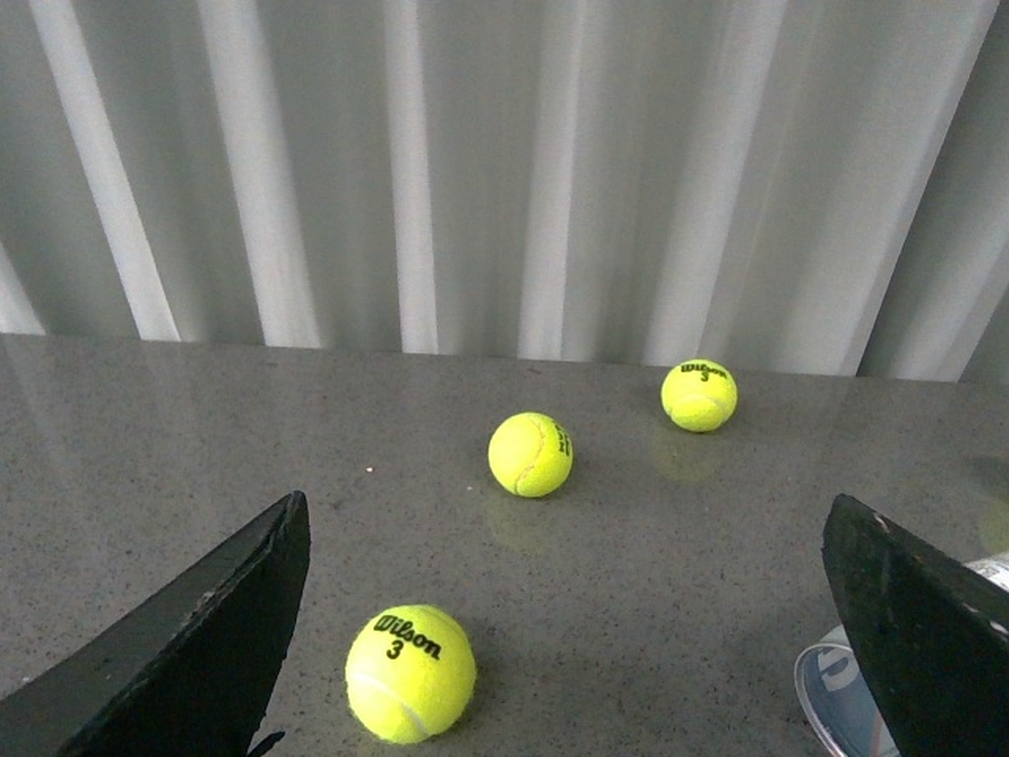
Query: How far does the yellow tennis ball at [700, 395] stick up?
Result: 6.2 centimeters.
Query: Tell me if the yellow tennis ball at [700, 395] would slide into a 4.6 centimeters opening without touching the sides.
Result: Nope.
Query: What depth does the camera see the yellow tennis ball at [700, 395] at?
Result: 57.3 centimeters.
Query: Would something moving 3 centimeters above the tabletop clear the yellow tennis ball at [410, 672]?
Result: Nope.
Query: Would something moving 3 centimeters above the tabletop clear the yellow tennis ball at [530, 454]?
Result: Nope.
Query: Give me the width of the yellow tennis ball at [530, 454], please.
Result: 6.4 centimeters.
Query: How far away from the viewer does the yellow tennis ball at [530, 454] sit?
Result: 47.4 centimeters.
